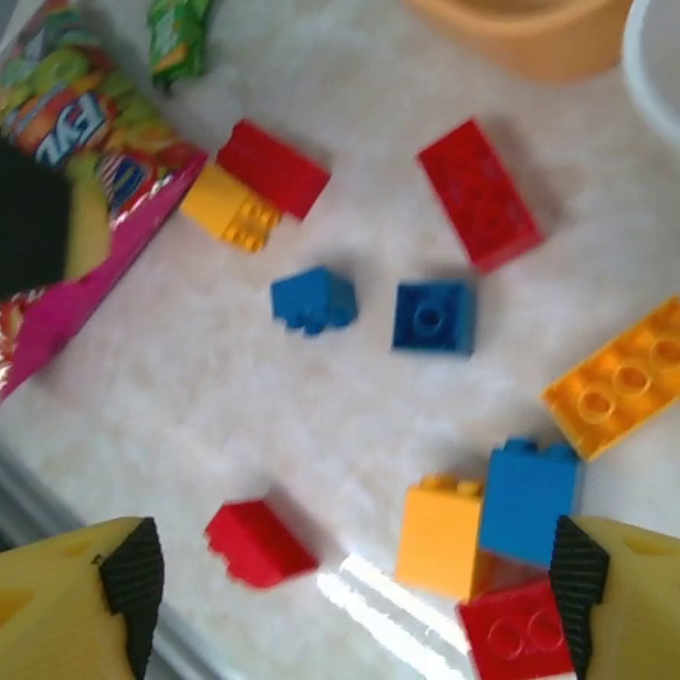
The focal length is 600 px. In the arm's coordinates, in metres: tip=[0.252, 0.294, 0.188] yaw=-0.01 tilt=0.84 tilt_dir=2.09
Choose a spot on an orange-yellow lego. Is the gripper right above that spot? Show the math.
Orange-yellow lego: pixel (441, 558)
Spot straight below the gripper: (555, 501)
Gap right in the image ~ -0.045 m
Gap up in the image ~ -0.022 m
Image right, in the arm's axes = (cos(yaw), sin(yaw)) = (cos(-0.01), sin(-0.01)) = (1.000, -0.010)
Image up, in the arm's axes = (-sin(yaw), cos(yaw)) = (0.010, 1.000)
Move = gap right * image right + gap up * image up = -0.045 * (1.000, -0.010) + (-0.022) * (0.010, 1.000) = (-0.045, -0.022) m
Target = tip + move = (0.252, 0.294) + (-0.045, -0.022) = (0.207, 0.272) m
Distance to move = sqrt((-0.045)**2 + (-0.022)**2) = 0.050 m
Lined up (within 0.02 m)? 0.050 >= 0.02, so no
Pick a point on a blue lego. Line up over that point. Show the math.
Blue lego: pixel (532, 485)
Spot straight below the gripper: (555, 501)
Gap right in the image ~ -0.008 m
Gap up in the image ~ 0.005 m
Image right, in the arm's axes = (cos(yaw), sin(yaw)) = (cos(-0.01), sin(-0.01)) = (1.000, -0.010)
Image up, in the arm's axes = (-sin(yaw), cos(yaw)) = (0.010, 1.000)
Move = gap right * image right + gap up * image up = -0.008 * (1.000, -0.010) + 0.005 * (0.010, 1.000) = (-0.008, 0.005) m
Target = tip + move = (0.252, 0.294) + (-0.008, 0.005) = (0.244, 0.299) m
Distance to move = sqrt((-0.008)**2 + 0.005**2) = 0.009 m
Lined up before the move (within 0.02 m)? 0.009 < 0.02, so yes
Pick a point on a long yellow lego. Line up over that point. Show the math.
Long yellow lego: pixel (671, 352)
Spot straight below the gripper: (555, 501)
Gap right in the image ~ 0.043 m
Gap up in the image ~ 0.052 m
Image right, in the arm's axes = (cos(yaw), sin(yaw)) = (cos(-0.01), sin(-0.01)) = (1.000, -0.010)
Image up, in the arm's axes = (-sin(yaw), cos(yaw)) = (0.010, 1.000)
Move = gap right * image right + gap up * image up = 0.043 * (1.000, -0.010) + 0.052 * (0.010, 1.000) = (0.044, 0.052) m
Target = tip + move = (0.252, 0.294) + (0.044, 0.052) = (0.296, 0.346) m
Distance to move = sqrt(0.044**2 + 0.052**2) = 0.068 m
Lined up before the move (within 0.02 m)? 0.068 >= 0.02, so no
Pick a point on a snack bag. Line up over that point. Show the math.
Snack bag: pixel (58, 96)
Spot straight below the gripper: (555, 501)
Gap right in the image ~ -0.287 m
Gap up in the image ~ 0.249 m
Image right, in the arm's axes = (cos(yaw), sin(yaw)) = (cos(-0.01), sin(-0.01)) = (1.000, -0.010)
Image up, in the arm's axes = (-sin(yaw), cos(yaw)) = (0.010, 1.000)
Move = gap right * image right + gap up * image up = -0.287 * (1.000, -0.010) + 0.249 * (0.010, 1.000) = (-0.285, 0.252) m
Target = tip + move = (0.252, 0.294) + (-0.285, 0.252) = (-0.033, 0.546) m
Distance to move = sqrt((-0.285)**2 + 0.252**2) = 0.380 m
Lined up before the move (within 0.02 m)? 0.380 >= 0.02, so no
